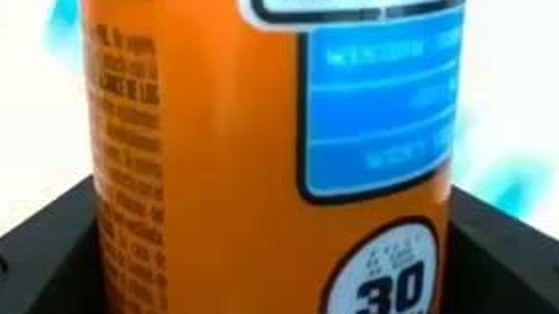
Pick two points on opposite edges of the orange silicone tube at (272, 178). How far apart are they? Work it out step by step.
Actual span ≈ 4.2 cm
Endpoints: (94, 178), (448, 178)
Span in the image = 448 - 94 = 354 px
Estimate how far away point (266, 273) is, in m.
0.069
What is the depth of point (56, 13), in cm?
28.8
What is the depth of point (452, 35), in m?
0.071
